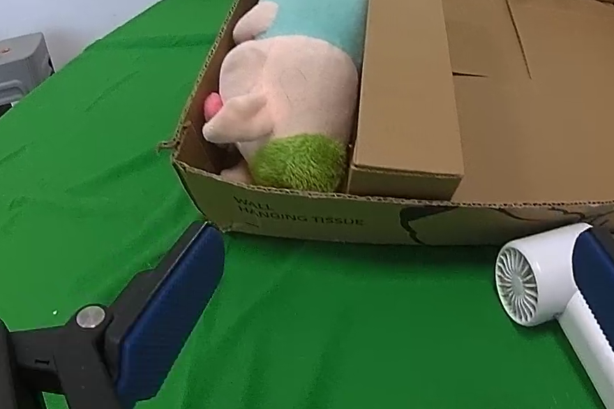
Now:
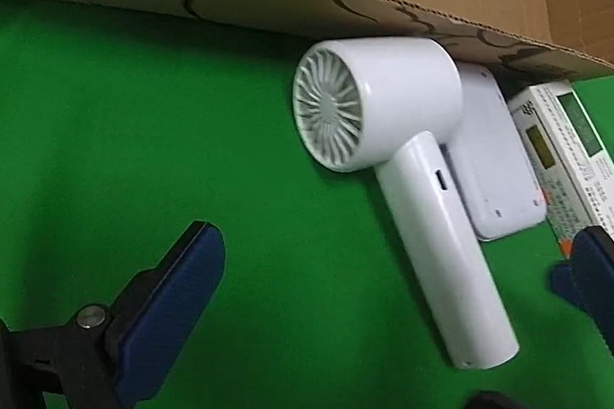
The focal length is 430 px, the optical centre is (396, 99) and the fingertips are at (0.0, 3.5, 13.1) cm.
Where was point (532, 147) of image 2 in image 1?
out of view
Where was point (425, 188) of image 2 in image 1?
[590, 324]
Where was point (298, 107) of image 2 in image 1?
[499, 289]
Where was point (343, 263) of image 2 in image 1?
[539, 387]
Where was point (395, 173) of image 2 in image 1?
[570, 319]
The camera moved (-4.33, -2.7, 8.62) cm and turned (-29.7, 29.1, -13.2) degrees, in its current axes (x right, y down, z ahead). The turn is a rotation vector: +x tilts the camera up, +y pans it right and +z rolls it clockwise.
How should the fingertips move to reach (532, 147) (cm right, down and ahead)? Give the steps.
In image 1: out of view, so can't triangulate
Depth by eye ≈ 28.5 cm
Right of the camera ≈ 9.4 cm
Down from the camera ≈ 3.3 cm
From the fingertips = (right, down, depth) − fingertips = (9.4, 3.3, 28.5) − (0.0, 3.5, 13.1) = (9.4, -0.2, 15.4) cm
Between the fingers? no
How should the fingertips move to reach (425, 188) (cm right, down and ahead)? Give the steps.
In image 1: (590, 324)
Lens distortion: too large to triangulate
Depth by eye ≈ 18.2 cm
Right of the camera = (x − centre x) × depth ÷ focal length = (425 − 396) × 18.2 ÷ 430 = 1.2 cm
Down from the camera = (y − centre y) × depth ÷ focal length = (188 − 99) × 18.2 ÷ 430 = 3.8 cm
From the fingertips = (right, down, depth) − fingertips = (1.2, 3.8, 18.2) − (0.0, 3.5, 13.1) = (1.2, 0.3, 5.1) cm
Between the fingers? no
